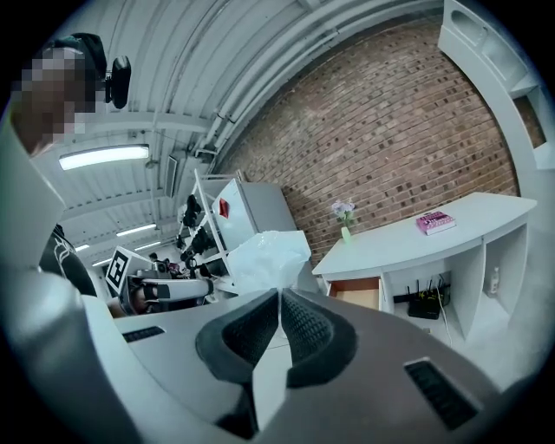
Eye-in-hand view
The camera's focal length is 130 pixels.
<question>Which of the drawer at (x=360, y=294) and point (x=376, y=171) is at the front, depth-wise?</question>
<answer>The drawer at (x=360, y=294).</answer>
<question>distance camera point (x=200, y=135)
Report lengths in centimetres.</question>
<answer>162.7 cm.</answer>
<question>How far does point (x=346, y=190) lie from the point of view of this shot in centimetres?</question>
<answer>109.5 cm.</answer>
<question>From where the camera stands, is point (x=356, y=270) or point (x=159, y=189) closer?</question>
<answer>Point (x=356, y=270).</answer>
